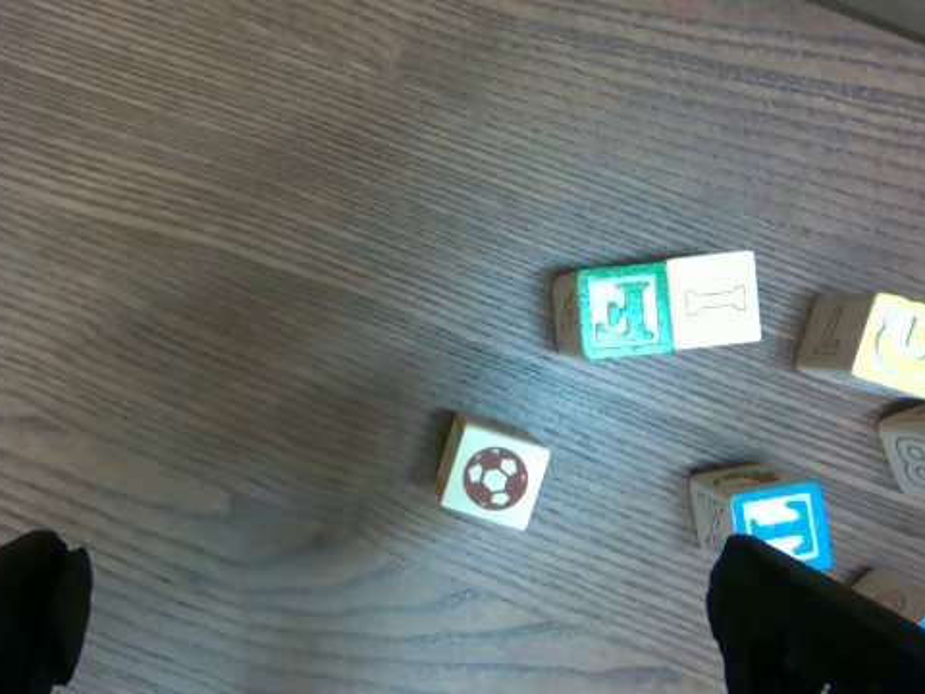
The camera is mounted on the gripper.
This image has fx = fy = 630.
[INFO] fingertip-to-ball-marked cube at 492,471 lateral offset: Right: 40 millimeters.
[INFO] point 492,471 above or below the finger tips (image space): Above.
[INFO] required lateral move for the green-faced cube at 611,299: Right.
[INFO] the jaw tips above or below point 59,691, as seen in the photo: Above.
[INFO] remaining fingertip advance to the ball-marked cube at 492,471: 100 millimeters.
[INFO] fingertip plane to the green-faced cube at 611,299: 124 millimeters.
